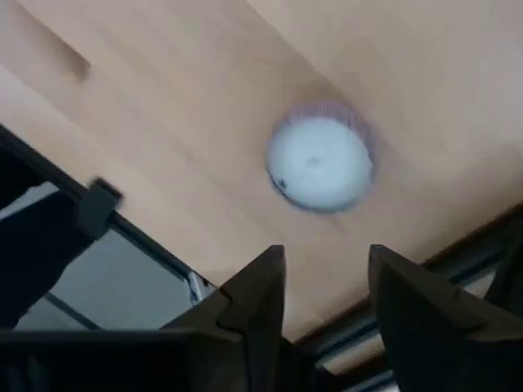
**How far ahead along the tool axis is the white bowl at pixel [320, 162] from the TCP (cm)? Leave out the unit.**
9

